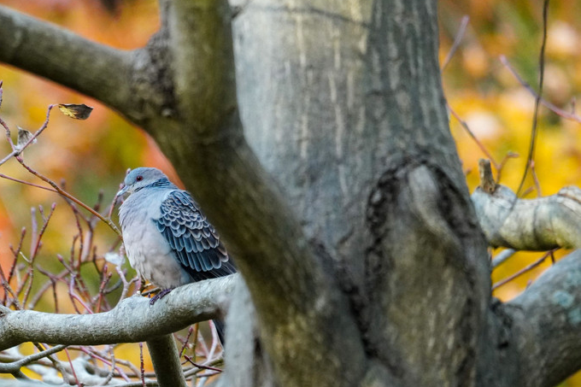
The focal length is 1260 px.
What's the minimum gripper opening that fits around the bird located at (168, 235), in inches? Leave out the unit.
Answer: 5.6
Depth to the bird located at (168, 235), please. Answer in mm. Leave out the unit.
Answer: 2066
